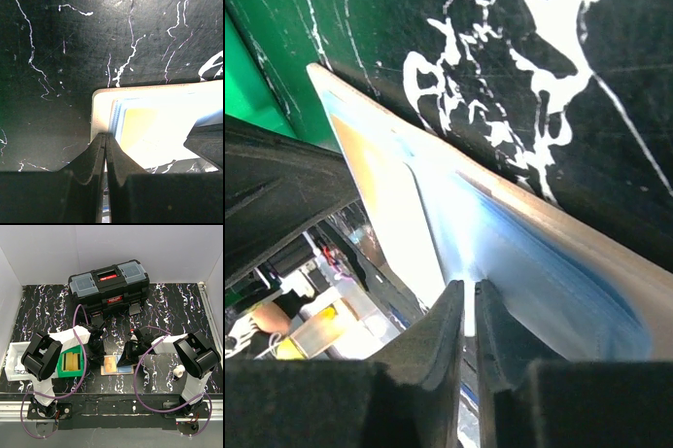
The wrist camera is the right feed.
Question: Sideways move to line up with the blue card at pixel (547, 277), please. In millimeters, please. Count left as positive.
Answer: -19

